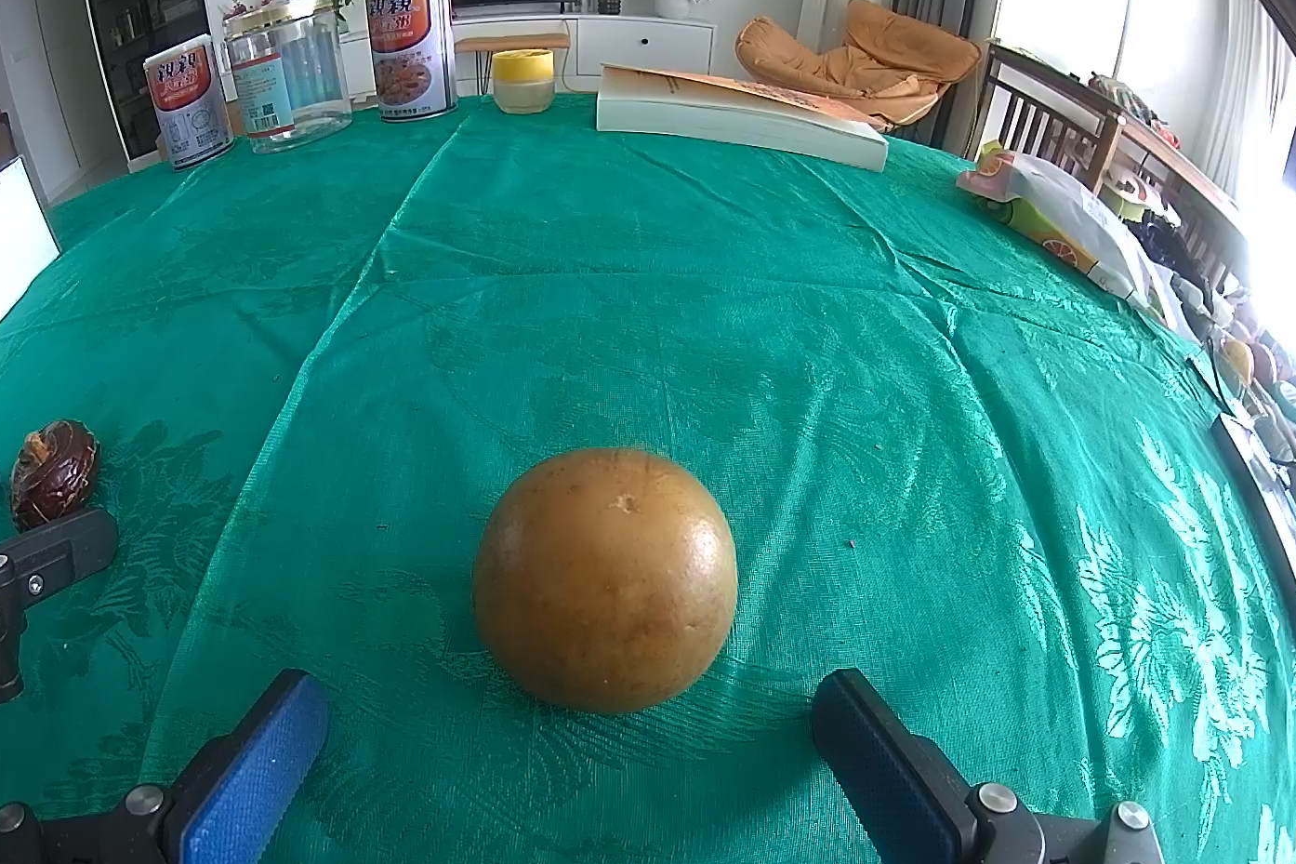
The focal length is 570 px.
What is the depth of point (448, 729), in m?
0.108
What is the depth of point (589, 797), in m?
0.100
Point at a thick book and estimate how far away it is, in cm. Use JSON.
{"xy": [639, 99], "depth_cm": 30.0}
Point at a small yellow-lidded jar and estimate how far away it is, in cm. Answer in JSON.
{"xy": [520, 73], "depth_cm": 32.3}
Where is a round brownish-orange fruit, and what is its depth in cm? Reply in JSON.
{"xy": [602, 582], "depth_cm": 8.4}
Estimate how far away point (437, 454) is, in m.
0.150
